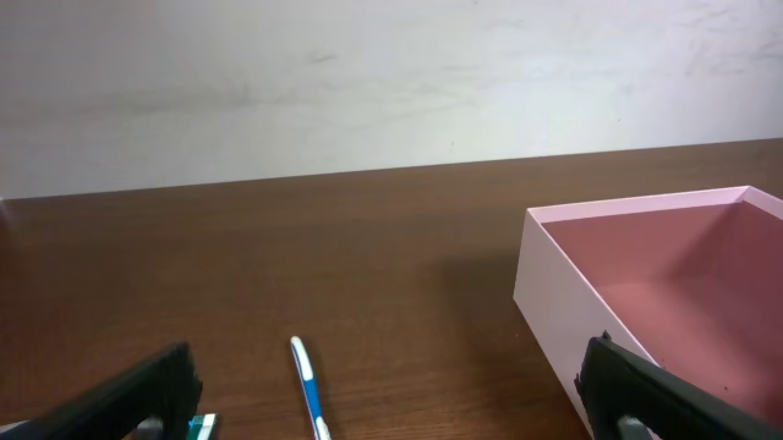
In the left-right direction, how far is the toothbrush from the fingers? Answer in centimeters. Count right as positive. -7.2
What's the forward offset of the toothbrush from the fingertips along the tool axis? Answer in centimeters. 16.0
